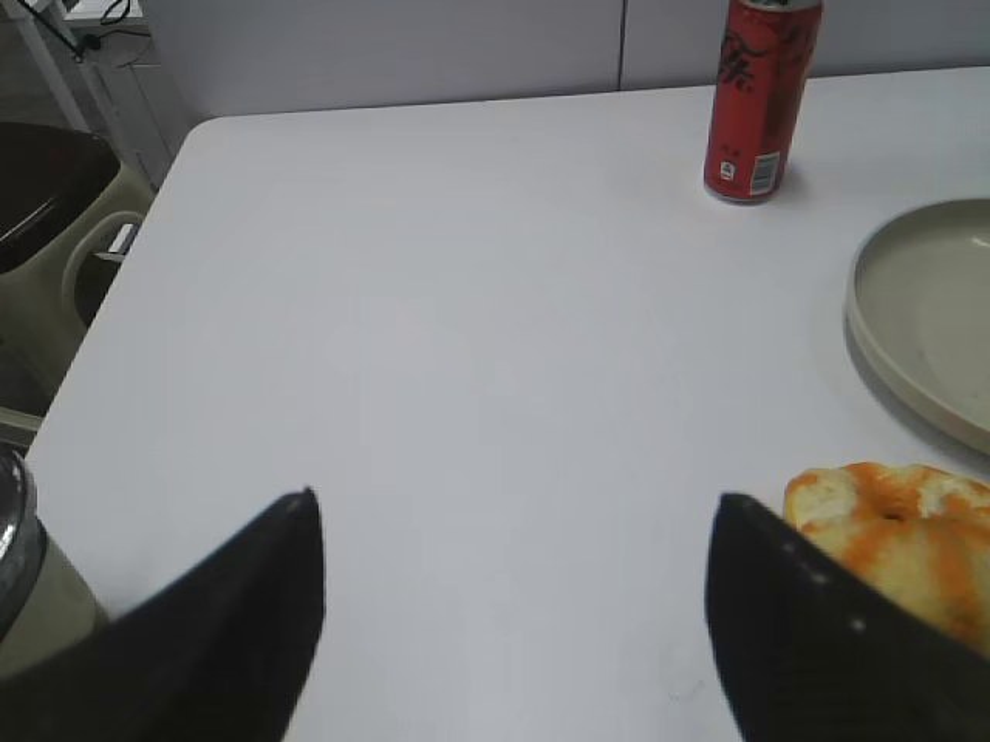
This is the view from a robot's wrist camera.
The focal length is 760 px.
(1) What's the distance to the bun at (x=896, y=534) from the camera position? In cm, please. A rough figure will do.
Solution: 29
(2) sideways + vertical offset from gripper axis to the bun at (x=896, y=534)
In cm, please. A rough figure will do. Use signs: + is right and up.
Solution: (15, -9)
